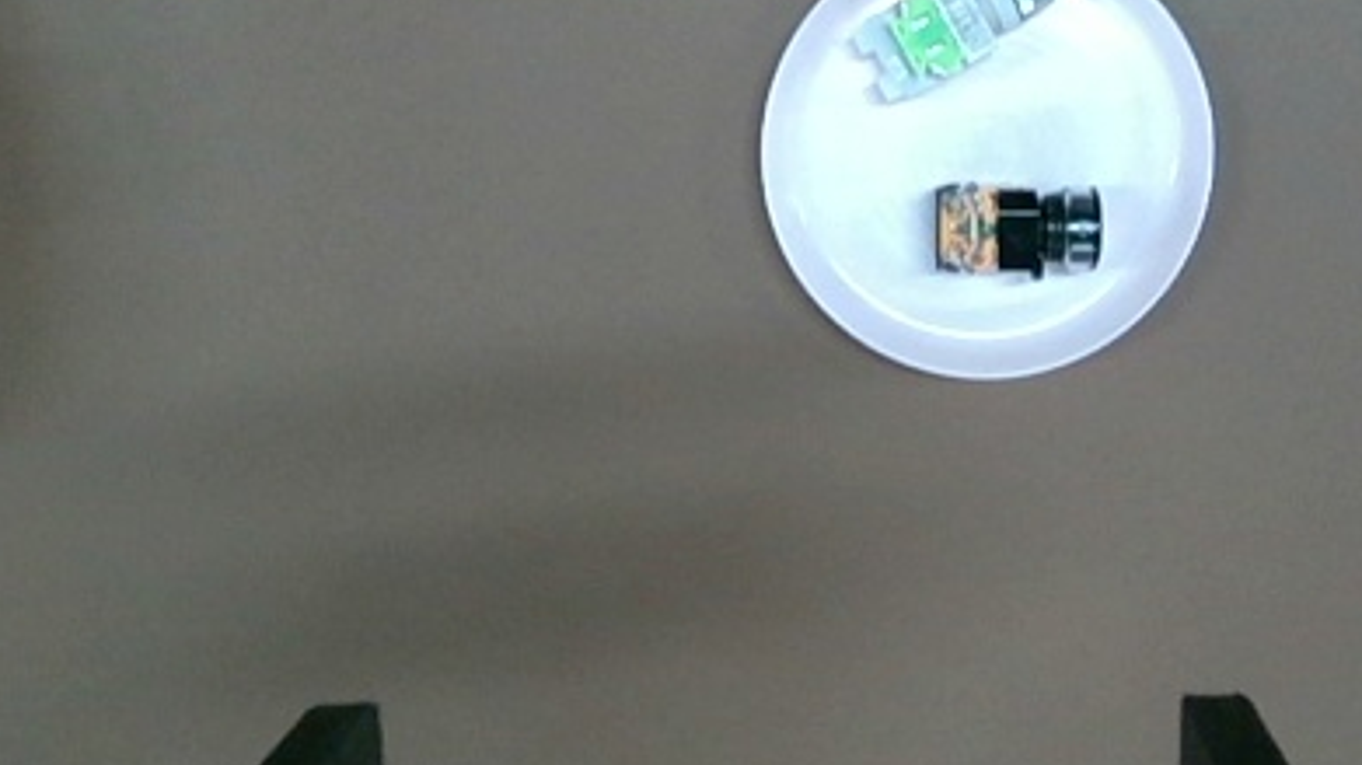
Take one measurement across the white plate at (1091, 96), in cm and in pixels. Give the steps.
Physical span ≈ 18.4 cm
Opposite edges: (763, 151), (1213, 151)
Span in the image = 1213 - 763 = 450 px
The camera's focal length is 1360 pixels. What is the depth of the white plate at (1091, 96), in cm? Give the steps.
Depth = focal length * physical span / span in the image = 1360 * 18.4 / 450 = 55.6 cm
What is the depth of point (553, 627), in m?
0.58
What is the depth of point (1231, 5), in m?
0.56
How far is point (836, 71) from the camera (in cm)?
55.8
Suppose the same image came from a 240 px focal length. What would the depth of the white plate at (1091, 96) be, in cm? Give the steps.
Depth = focal length * physical span / span in the image = 240 * 18.4 / 450 = 9.8 cm
